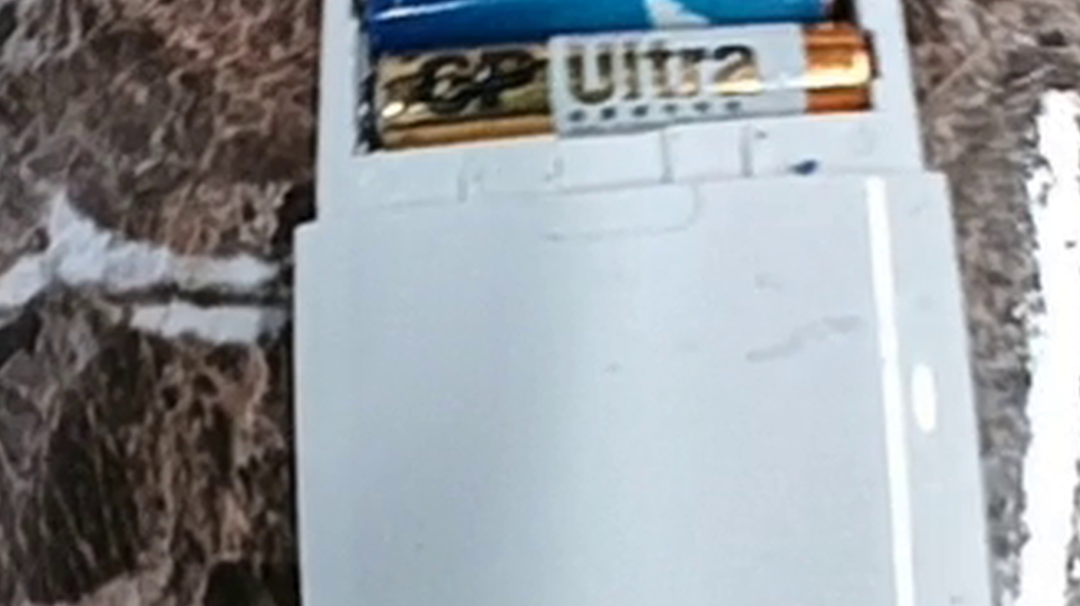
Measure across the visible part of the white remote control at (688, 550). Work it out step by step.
Actual span ~ 5.3 cm
Edges: (300, 569), (984, 536)
Apparent span = sqrt((984 - 300)**2 + (569 - 536)**2) = 685 px
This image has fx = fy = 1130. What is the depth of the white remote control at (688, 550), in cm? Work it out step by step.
Depth = focal length * actual span / apparent span = 1130 * 5.3 / 685 = 8.7 cm
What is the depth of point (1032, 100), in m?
0.105
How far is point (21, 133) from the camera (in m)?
0.109
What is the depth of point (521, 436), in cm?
8.6
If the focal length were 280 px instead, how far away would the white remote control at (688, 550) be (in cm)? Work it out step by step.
Depth = focal length * actual span / apparent span = 280 * 5.3 / 685 = 2.2 cm
